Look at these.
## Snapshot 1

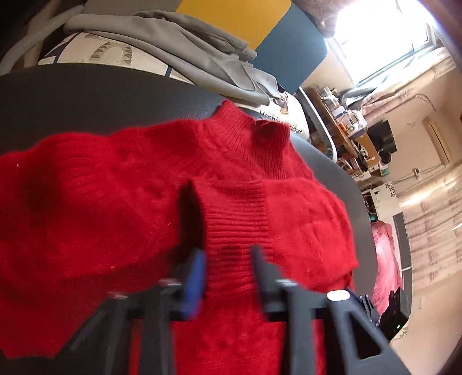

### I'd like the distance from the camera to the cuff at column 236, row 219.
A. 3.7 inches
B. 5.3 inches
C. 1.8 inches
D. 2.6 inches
B

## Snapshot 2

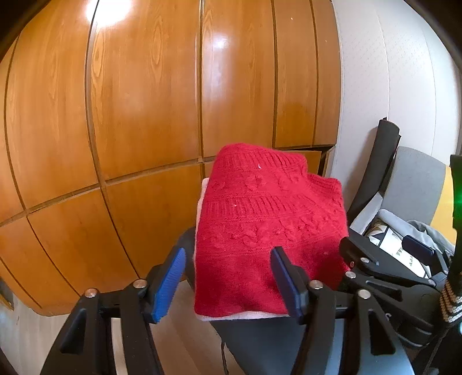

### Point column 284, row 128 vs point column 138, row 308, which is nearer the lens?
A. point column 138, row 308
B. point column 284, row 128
A

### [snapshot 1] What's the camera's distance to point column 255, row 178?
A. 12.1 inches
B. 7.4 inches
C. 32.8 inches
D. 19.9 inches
B

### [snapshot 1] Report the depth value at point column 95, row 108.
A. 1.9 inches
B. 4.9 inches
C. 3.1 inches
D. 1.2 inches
B

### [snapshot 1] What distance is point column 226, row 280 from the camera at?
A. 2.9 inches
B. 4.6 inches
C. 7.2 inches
B

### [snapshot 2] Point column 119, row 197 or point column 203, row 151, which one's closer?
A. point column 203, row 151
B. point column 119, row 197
B

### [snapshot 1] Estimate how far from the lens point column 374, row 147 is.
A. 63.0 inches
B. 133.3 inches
A

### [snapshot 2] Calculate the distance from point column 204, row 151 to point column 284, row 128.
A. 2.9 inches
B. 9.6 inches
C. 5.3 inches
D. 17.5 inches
D

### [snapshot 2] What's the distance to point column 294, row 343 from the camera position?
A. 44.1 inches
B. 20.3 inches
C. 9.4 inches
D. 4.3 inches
C

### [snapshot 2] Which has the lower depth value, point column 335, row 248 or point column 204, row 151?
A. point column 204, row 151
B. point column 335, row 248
B

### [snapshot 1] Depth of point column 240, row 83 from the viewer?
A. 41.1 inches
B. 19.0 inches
B

